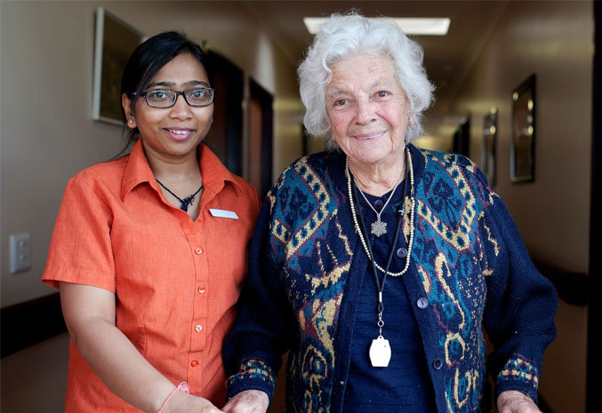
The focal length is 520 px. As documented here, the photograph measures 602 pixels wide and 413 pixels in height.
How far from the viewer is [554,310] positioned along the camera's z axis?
4.71 ft

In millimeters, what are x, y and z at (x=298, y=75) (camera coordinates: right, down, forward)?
(-8, -409, 1626)

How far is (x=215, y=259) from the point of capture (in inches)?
56.0

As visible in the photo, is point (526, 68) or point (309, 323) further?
point (526, 68)

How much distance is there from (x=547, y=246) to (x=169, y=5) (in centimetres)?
301

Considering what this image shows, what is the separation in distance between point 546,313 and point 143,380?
1066 millimetres

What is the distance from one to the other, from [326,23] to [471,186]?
2.02 ft

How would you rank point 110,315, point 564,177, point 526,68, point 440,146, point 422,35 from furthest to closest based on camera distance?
point 440,146 → point 422,35 → point 526,68 → point 564,177 → point 110,315

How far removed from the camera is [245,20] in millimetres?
5438

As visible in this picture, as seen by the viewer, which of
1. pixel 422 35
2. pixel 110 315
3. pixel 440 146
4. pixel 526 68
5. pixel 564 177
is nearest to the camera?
pixel 110 315

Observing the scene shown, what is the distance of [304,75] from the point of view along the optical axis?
1539 mm

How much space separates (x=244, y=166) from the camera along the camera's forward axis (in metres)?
5.27

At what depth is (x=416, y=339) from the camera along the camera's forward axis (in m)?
1.33

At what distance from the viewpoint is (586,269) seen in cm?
272

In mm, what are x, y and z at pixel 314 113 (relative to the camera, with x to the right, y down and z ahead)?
(41, -284, 1581)

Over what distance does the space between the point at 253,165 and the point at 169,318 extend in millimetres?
5135

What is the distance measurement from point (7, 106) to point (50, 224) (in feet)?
1.71

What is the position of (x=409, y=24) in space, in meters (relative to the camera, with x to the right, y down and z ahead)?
(1.32, -2.22, 6.32)

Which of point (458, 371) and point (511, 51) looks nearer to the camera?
point (458, 371)

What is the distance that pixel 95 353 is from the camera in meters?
1.23

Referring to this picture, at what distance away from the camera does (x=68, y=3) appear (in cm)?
229

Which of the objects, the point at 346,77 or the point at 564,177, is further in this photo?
the point at 564,177

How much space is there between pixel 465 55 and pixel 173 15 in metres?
5.20
